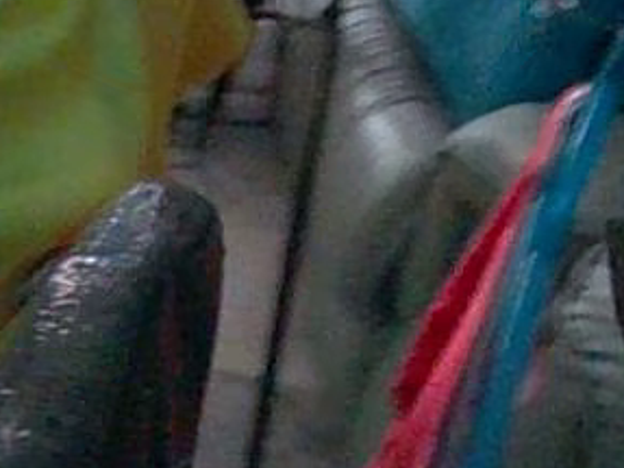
Of the two, the point at (201, 371) and the point at (464, 55), the farther is the point at (464, 55).
Along the camera's viewing axis, the point at (142, 284) is 74 mm out.
From the look of it, the point at (170, 238) is 82 mm from the camera.
